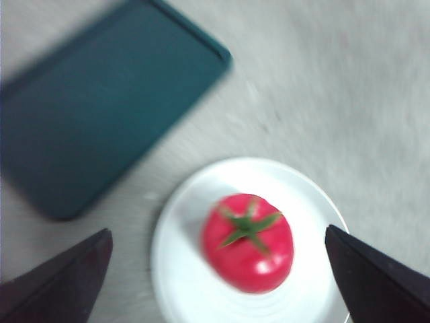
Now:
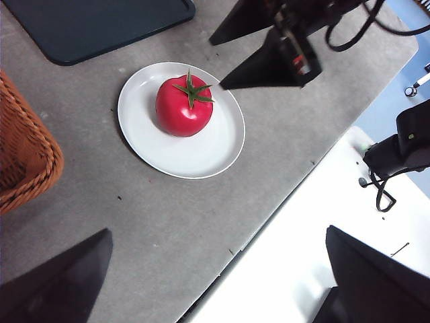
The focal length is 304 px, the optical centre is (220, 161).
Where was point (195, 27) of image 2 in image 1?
[237, 84]
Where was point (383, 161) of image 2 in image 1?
out of view
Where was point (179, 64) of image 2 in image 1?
[227, 163]
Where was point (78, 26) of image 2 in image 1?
[78, 150]
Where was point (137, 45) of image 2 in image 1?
[164, 146]
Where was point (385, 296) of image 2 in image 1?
on the gripper
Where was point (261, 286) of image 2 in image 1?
out of view
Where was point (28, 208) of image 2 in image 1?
out of view
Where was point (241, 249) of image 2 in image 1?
out of view
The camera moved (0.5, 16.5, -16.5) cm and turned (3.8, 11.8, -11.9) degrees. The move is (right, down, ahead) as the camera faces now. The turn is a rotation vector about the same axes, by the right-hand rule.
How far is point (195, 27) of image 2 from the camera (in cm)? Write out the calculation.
In image 1: (237, 84)
Lens distortion: small
Corrected for the turn = (237, 84) rotated by (-3.8, -11.8, 11.9) degrees = (188, 103)
Disparity in y = 103 - 27 = 76 px
Pixels from centre = 103 - 161 = -58 px
Depth = (focal length * move down - pixels from centre * move ahead) / disparity = (304 * 16.5 - (-58) * (-16.5)) / 76 = (5016 - 957) / 76 = 4059 / 76 = 53.4 cm
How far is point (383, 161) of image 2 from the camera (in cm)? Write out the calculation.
In image 1: out of view, so can't triangulate
Depth: about 53.1 cm
